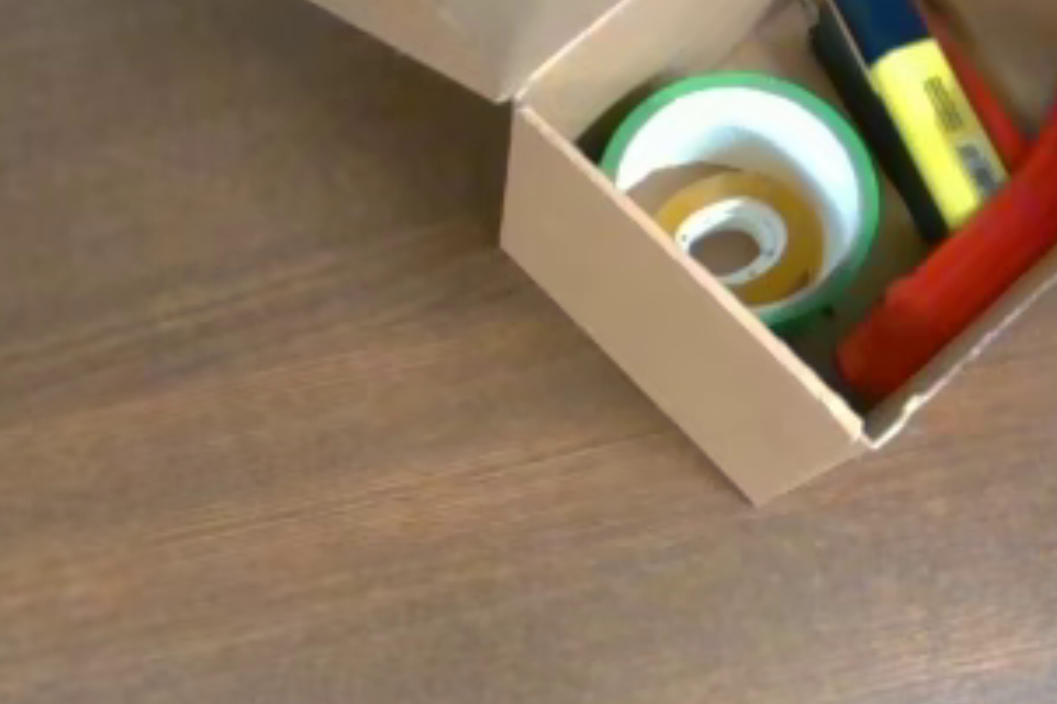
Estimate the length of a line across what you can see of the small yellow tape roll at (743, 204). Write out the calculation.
Actual span ≈ 5.4 cm
Edge pixels: (701, 180), (807, 286)
Span in the image = √((807 − 701)² + (286 − 180)²) = 150 px
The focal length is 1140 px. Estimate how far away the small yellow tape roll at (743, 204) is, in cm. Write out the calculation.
Distance from the camera = focal length × actual span ÷ span in the image = 1140 × 5.4 ÷ 150 = 41.0 cm
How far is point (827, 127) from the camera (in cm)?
37.1
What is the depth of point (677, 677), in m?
0.392
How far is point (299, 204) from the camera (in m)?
0.433
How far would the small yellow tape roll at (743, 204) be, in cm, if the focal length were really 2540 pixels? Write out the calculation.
Distance from the camera = focal length × actual span ÷ span in the image = 2540 × 5.4 ÷ 150 = 91.4 cm
